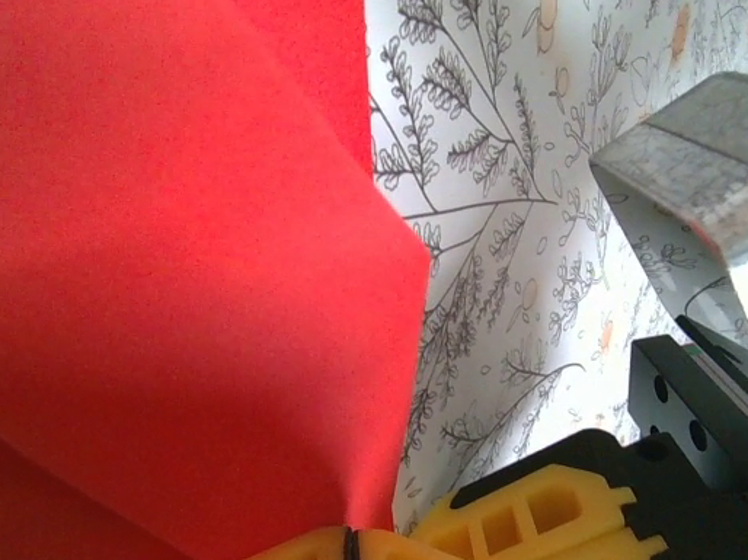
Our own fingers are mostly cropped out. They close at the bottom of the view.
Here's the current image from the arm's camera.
Question: Left/right offset of the folded red paper near x=120, y=288 with respect to the end effector, in m? Format: JSON Use signs: + is right.
Answer: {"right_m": -0.026}

Question: Before grasping, in my camera's picture, do I need to go up or down to point straight at the folded red paper near x=120, y=288? Format: JSON
Answer: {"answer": "up"}

